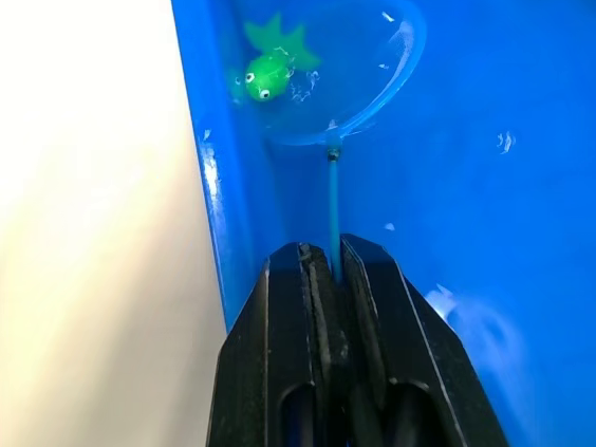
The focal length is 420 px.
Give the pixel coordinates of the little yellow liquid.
not in this picture
